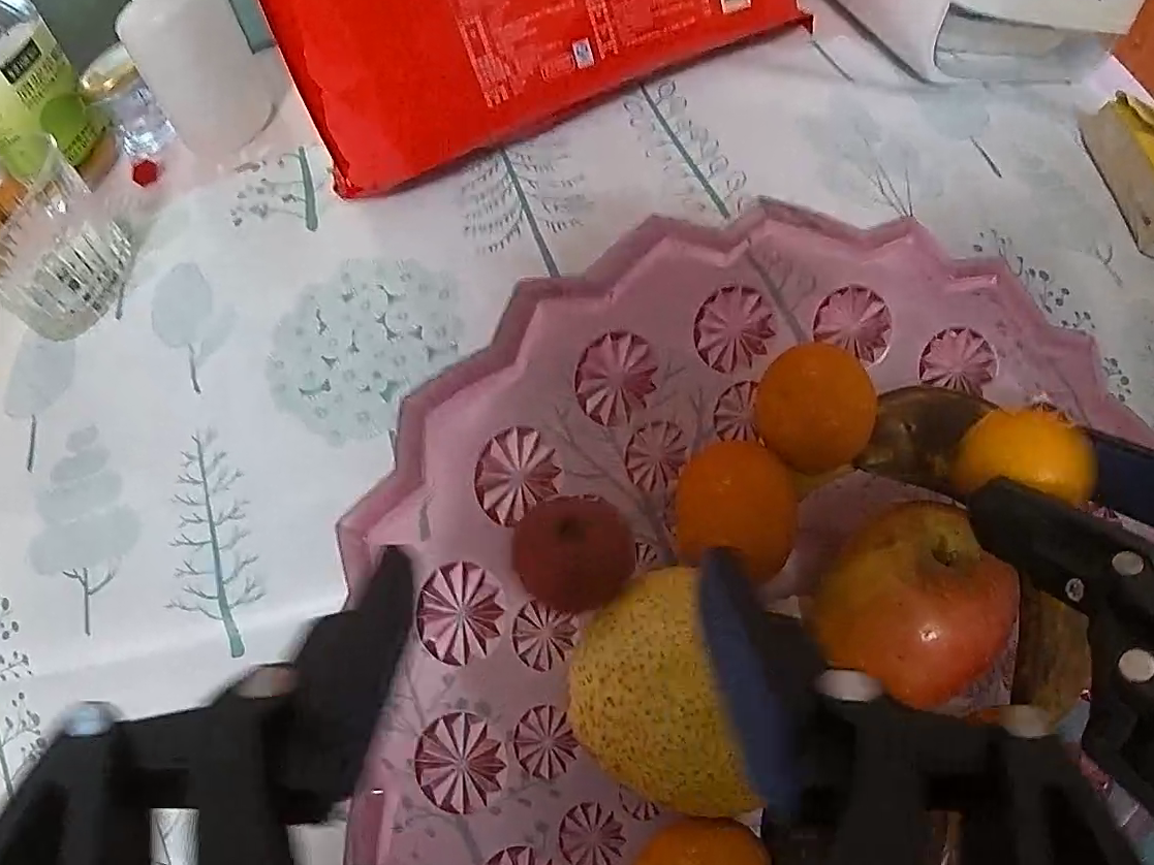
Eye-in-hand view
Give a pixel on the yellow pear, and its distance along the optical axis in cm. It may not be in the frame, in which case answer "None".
(643, 700), 13.4 cm
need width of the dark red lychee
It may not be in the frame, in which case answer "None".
Around 3.6 cm.
